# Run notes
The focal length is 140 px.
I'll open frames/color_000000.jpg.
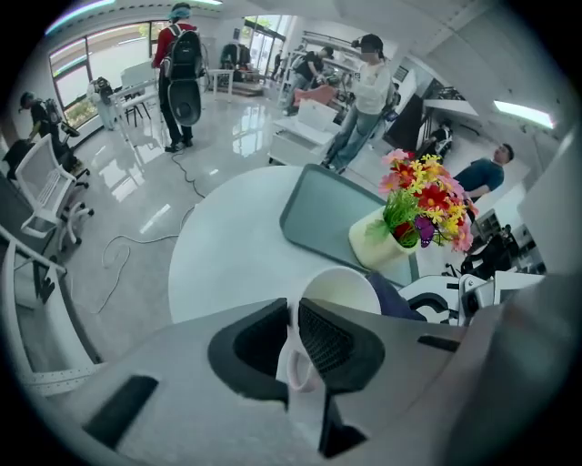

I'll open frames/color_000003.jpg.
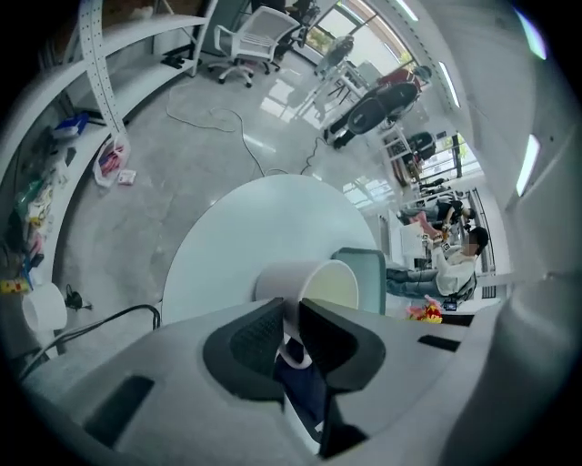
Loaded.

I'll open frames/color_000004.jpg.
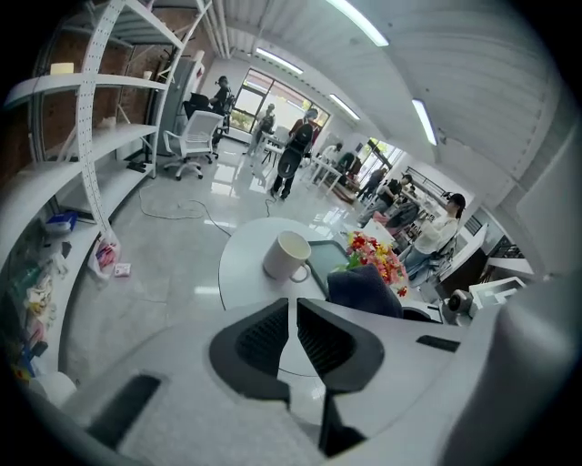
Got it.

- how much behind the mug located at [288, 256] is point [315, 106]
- about 3.406 m
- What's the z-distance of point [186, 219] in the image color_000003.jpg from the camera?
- about 0.653 m
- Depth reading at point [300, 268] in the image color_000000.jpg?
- about 0.200 m
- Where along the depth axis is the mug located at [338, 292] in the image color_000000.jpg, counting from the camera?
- about 0.125 m
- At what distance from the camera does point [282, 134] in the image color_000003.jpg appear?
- about 1.150 m
